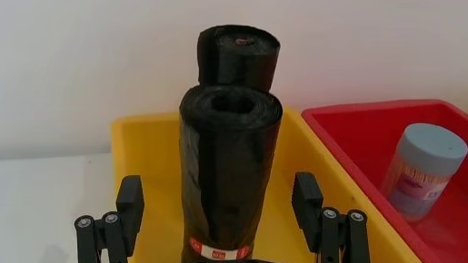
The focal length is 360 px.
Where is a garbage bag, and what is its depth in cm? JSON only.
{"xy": [228, 161], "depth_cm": 16.7}
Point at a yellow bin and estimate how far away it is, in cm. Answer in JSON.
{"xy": [144, 139], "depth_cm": 36.0}
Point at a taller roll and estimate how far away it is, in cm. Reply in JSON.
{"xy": [237, 57], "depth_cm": 23.6}
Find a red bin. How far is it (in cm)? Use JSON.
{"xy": [372, 135], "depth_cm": 42.2}
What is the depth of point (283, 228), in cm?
34.4
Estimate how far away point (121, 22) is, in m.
0.354
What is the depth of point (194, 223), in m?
0.203
